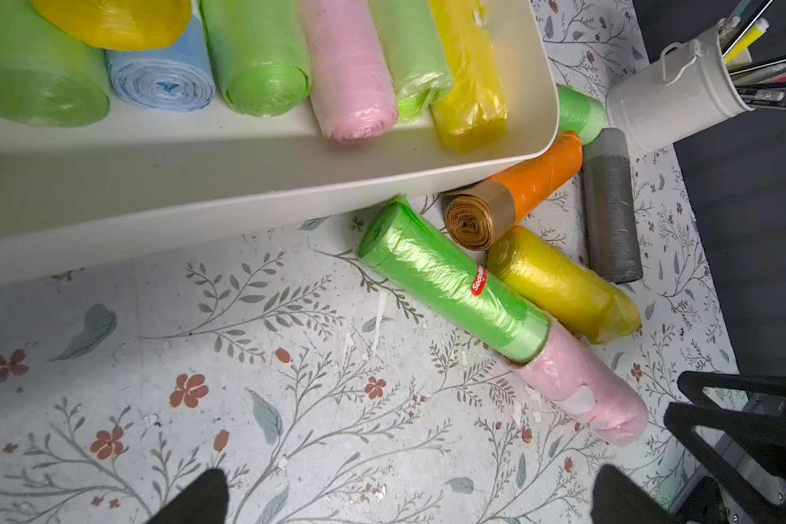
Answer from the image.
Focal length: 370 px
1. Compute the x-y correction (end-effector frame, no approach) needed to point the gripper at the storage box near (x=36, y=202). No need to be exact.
Left 0.17 meters / up 0.04 meters.
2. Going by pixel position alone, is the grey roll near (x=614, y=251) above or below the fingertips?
Above.
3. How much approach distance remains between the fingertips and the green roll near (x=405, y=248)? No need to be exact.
0.14 meters.
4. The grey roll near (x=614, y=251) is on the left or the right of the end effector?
Right.
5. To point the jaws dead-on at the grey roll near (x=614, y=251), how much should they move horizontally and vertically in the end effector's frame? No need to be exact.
Right 0.20 meters / down 0.05 meters.
